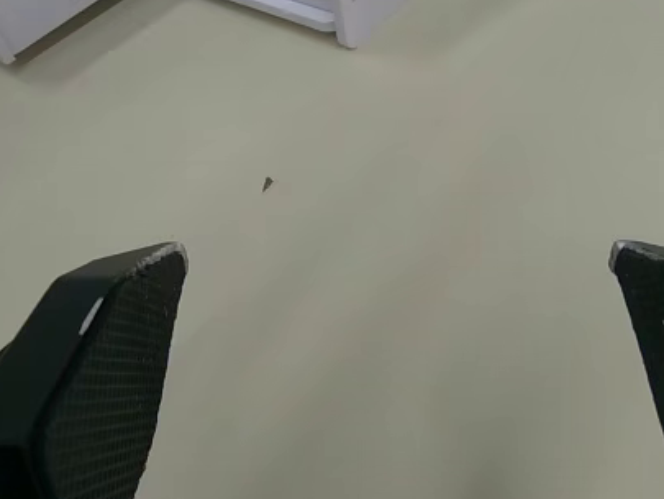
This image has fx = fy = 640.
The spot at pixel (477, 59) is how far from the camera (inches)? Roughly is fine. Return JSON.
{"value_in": 10}
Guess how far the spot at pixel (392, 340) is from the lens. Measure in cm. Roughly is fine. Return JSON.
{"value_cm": 18}
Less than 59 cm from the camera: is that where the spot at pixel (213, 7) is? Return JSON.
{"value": true}
